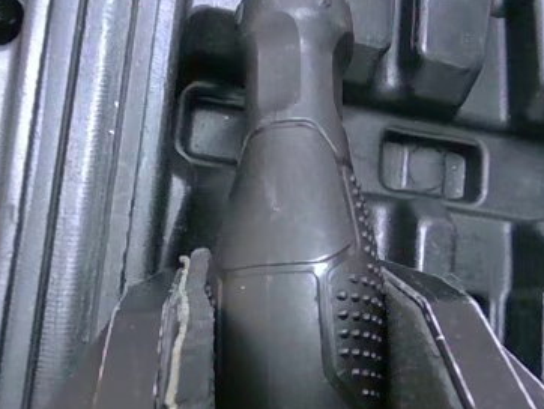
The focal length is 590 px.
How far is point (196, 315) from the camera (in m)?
0.076
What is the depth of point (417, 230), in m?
0.118
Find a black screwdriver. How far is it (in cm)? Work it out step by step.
Pixel: (290, 211)
Edges: (219, 234), (371, 231)
Span in pixels = sqrt((371 - 219)^2 + (234 - 231)^2) = 152 px
Actual span: about 2.3 cm
Depth = focal length * actual span / span in pixels = 590 * 2.3 / 152 = 8.9 cm
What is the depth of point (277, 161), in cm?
9.1
